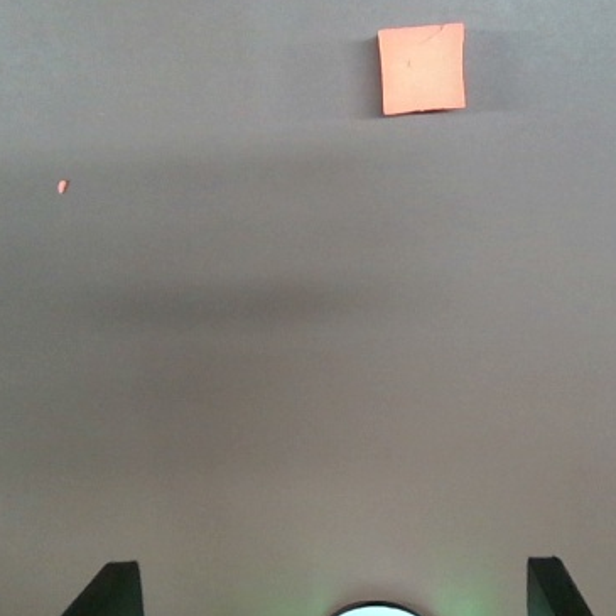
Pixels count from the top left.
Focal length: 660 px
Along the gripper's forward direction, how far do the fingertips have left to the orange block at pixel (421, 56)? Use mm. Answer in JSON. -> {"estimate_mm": 353}
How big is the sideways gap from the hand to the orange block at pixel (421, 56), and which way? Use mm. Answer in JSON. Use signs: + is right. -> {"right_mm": 46}
